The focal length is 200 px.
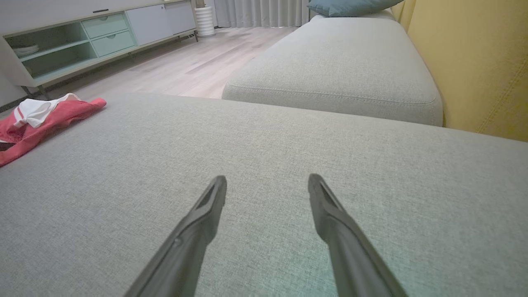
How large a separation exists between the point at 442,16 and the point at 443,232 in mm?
791

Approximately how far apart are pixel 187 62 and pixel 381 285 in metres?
2.374

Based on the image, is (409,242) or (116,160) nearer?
(409,242)

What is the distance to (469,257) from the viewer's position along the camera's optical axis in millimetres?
136

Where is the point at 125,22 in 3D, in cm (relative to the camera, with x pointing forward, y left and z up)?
(190.3, 135.3, 138.8)

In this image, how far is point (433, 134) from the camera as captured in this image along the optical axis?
263 mm

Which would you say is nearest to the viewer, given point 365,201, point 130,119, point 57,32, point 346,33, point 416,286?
point 416,286

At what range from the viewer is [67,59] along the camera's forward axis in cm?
169.3

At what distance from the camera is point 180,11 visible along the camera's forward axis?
2.451 metres

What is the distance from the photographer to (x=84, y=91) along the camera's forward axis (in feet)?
5.372

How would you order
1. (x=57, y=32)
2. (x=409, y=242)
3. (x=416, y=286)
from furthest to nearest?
(x=57, y=32)
(x=409, y=242)
(x=416, y=286)

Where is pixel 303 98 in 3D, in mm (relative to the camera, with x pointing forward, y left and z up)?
(492, -95, 162)

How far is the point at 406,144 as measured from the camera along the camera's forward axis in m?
0.242

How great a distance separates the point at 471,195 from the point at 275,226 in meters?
0.180

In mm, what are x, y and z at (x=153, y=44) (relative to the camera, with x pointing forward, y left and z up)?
(2219, 1243, 1353)

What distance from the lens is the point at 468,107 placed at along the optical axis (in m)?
0.382

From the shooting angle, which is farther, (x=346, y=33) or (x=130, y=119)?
(x=346, y=33)

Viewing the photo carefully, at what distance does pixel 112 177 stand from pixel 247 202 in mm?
169

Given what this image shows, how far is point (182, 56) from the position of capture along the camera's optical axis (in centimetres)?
221.8

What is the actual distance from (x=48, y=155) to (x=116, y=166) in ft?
0.471

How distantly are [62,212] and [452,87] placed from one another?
71.6 centimetres

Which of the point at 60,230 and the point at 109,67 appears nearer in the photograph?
the point at 60,230

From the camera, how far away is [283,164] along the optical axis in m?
0.222
